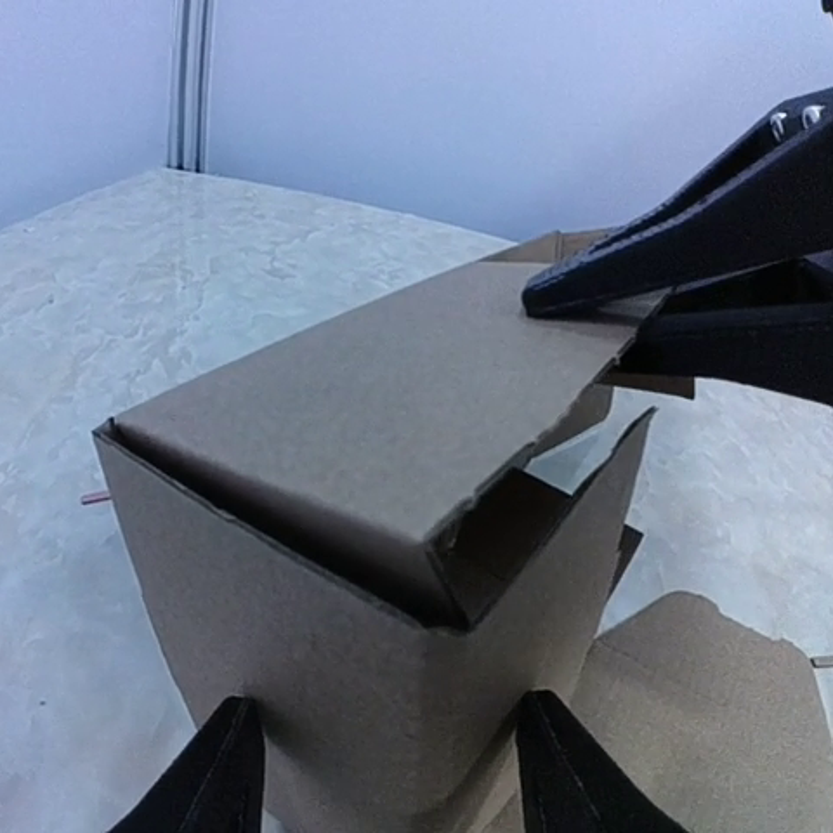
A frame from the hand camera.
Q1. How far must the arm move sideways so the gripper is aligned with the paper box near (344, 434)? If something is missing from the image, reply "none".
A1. left: 0.6 cm

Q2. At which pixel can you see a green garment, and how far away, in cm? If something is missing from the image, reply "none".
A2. none

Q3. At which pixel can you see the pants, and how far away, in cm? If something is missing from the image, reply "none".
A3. none

